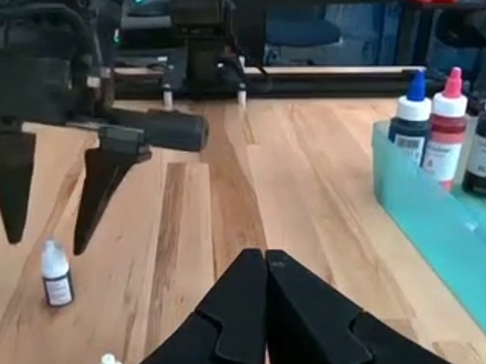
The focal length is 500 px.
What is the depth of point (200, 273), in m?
0.369
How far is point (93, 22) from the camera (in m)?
0.280
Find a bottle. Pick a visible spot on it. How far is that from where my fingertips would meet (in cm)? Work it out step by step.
Where the fingertips would meet: at (268, 269), depth ≈ 10.9 cm
Bottle: at (55, 279), depth ≈ 32.4 cm
Ahead = object depth - fingertip depth = 32.4 - 10.9 = 21.5 cm
Right of the fingertips ≈ -11.8 cm
Down from the fingertips ≈ 4.3 cm
Distance = sqrt(ahead^2 + right^2 + down^2) = sqrt(21.5^2 + (-11.8)^2 + 4.3^2) = 24.9 cm
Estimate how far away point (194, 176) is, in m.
0.511
